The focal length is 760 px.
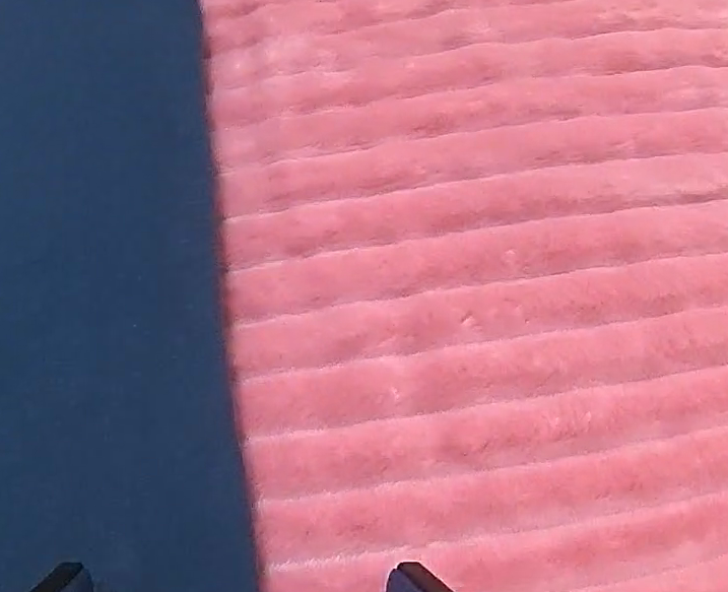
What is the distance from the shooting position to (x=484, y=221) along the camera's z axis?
0.201 meters

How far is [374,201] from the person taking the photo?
20.6cm

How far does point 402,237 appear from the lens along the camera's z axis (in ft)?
0.657

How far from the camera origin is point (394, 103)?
0.726ft

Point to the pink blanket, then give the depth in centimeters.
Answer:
[640, 151], 20.9 centimeters
